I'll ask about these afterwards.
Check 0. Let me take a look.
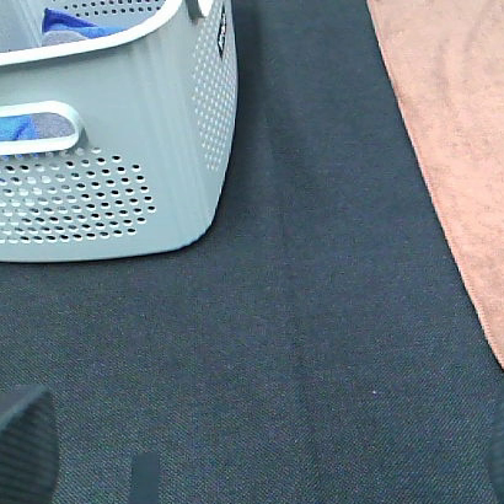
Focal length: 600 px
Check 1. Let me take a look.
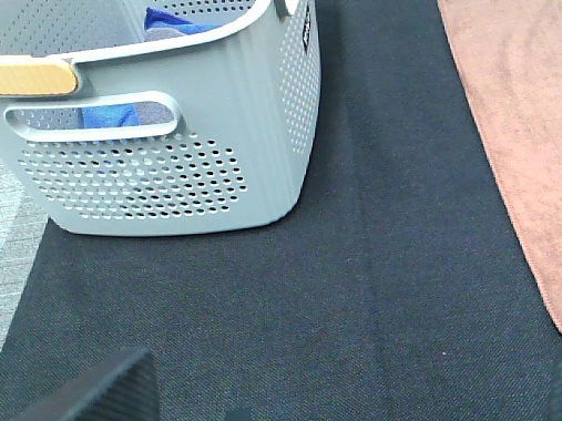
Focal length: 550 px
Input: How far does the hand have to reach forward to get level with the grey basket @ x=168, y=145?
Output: 29.6 centimetres
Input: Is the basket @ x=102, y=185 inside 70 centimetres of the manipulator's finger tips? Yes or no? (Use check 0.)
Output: yes
